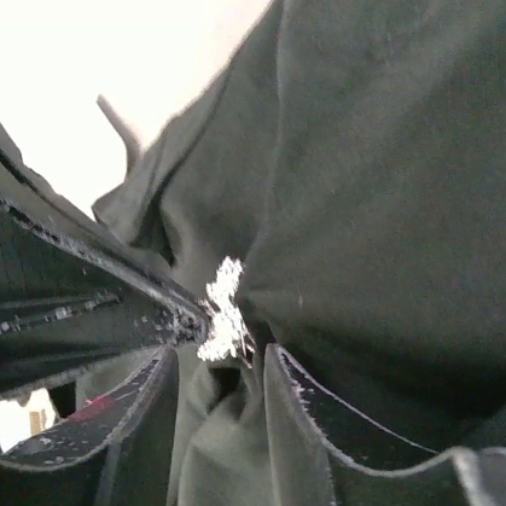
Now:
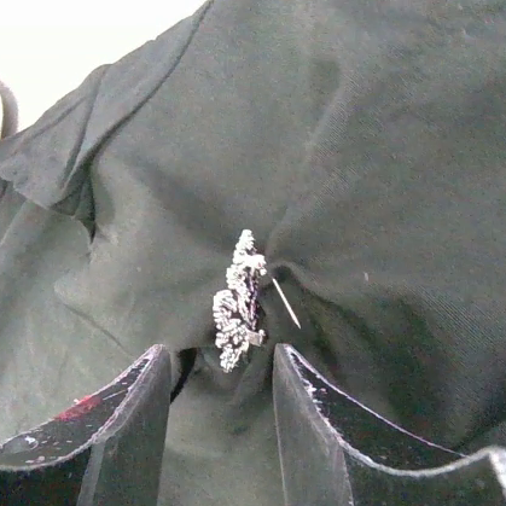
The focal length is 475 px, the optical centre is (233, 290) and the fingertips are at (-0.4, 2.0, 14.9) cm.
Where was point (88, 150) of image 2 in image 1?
[154, 194]
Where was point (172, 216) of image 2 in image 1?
[209, 247]
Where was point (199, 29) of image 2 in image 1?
[231, 77]
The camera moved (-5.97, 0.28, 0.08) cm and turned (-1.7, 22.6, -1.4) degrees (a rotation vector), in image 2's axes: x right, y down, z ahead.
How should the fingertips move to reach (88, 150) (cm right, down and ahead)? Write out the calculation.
Match in image 1: (154, 194)
Lens distortion: small
Without the rotation = (154, 194) rotated by (1.7, -22.6, 1.4) degrees = (-63, 157)
Shift in x = -63 - 88 = -151 px
Pixels from centre = -63 - 233 = -296 px
Depth = (focal length · move right - pixels from centre · move ahead) / shift = (475 · (-5.97) - (-296) · 0.08) / (-151) = (-2835.75 - (-23.68)) / (-151) = -2812.07 / (-151) = 18.6 cm
Right of the camera = (x - centre x) · depth / focal length = (88 - 233) · 18.6 / 475 = -5.7 cm
Down from the camera = (y - centre y) · depth / focal length = (150 - 290) · 18.6 / 475 = -5.5 cm
Offset = (right, down, depth) - fingertips = (-5.7, -5.5, 18.6) - (-0.4, 2.0, 14.9) = (-5.3, -7.5, 3.7) cm
Between the fingers? no
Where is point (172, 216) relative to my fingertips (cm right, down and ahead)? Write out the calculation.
Match in image 1: (209, 247)
Lens distortion: small
Without the rotation = (209, 247) rotated by (1.7, -22.6, 1.4) degrees = (8, 224)
Shift in x = 8 - 172 = -164 px
Pixels from centre = 8 - 233 = -225 px
Depth = (focal length · move right - pixels from centre · move ahead) / shift = (475 · (-5.97) - (-225) · 0.08) / (-164) = (-2835.75 - (-18)) / (-164) = -2817.75 / (-164) = 17.2 cm
Right of the camera = (x - centre x) · depth / focal length = (172 - 233) · 17.2 / 475 = -2.2 cm
Down from the camera = (y - centre y) · depth / focal length = (216 - 290) · 17.2 / 475 = -2.7 cm
Offset = (right, down, depth) - fingertips = (-2.2, -2.7, 17.2) - (-0.4, 2.0, 14.9) = (-1.8, -4.7, 2.3) cm
Between the fingers? no
